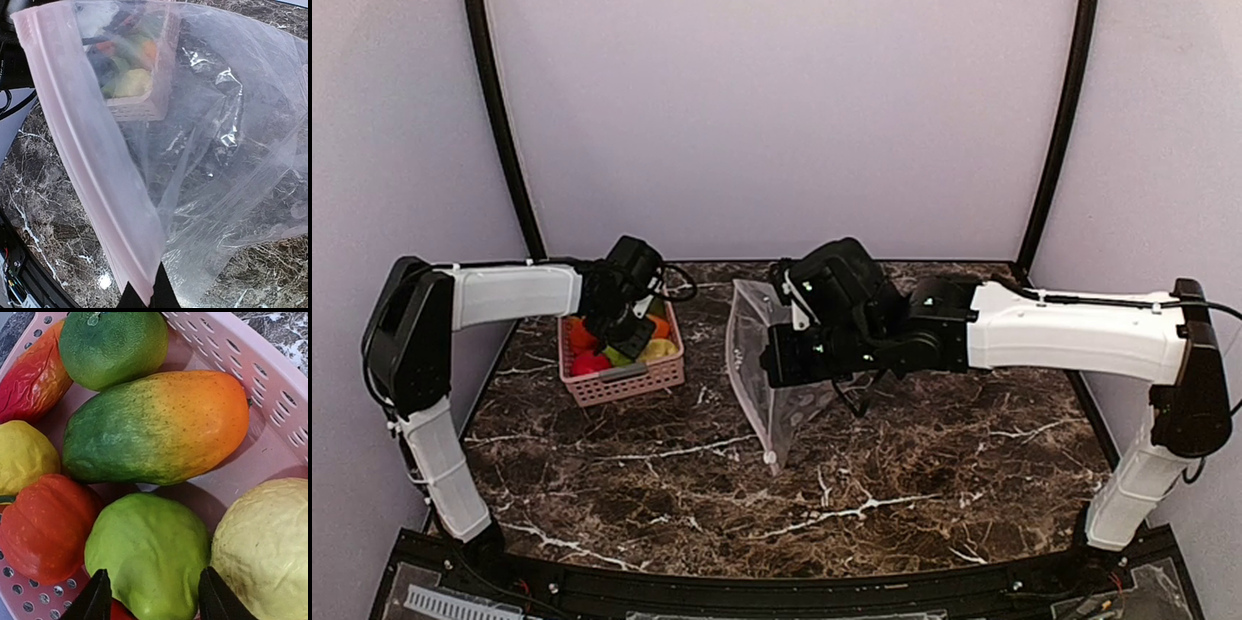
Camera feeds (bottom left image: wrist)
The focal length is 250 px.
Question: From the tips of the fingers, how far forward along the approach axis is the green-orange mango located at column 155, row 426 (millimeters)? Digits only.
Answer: 48

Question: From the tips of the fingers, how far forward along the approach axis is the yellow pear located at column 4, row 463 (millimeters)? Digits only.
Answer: 74

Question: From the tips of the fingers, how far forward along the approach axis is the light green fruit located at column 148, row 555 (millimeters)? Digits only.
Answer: 9

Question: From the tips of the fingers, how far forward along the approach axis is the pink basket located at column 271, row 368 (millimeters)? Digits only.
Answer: 14

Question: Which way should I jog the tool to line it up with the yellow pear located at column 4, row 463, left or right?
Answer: left

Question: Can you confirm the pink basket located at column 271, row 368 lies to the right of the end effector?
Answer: Yes.

